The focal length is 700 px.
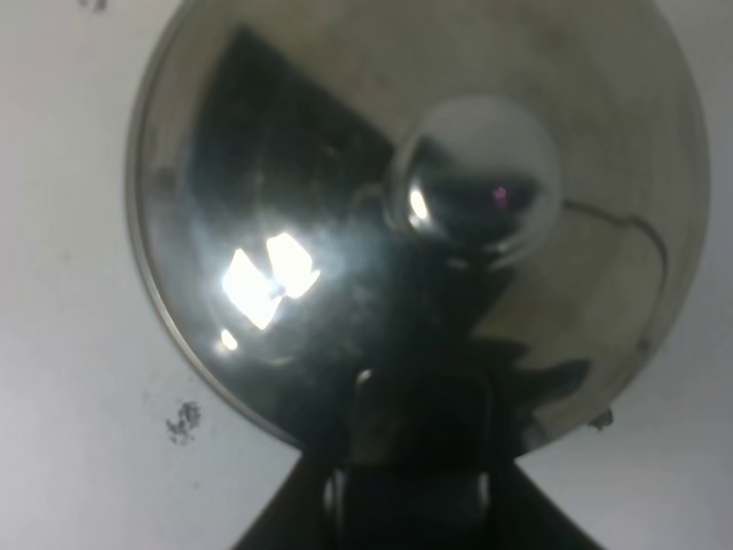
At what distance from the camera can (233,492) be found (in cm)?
19.1

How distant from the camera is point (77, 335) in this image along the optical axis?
183mm

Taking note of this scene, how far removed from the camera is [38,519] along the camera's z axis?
7.26 inches

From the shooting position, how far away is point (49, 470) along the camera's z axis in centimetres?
18.4

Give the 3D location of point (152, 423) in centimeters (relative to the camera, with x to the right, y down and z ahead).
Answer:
(-5.7, 3.9, 18.7)

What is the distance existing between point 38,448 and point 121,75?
0.099m

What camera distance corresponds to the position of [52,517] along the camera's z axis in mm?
185

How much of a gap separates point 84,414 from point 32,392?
14 mm

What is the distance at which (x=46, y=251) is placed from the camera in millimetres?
180

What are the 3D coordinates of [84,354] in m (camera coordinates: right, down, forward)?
(-0.074, 0.020, 0.183)

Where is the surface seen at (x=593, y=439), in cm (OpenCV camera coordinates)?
(6.6, 4.8, 20.7)

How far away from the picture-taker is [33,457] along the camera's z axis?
0.603 feet

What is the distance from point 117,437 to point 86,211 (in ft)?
0.196

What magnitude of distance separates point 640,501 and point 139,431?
5.74 inches

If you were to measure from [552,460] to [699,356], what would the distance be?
5.4cm

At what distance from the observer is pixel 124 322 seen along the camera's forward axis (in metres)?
0.183

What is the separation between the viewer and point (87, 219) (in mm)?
180

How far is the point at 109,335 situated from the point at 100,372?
1.0cm
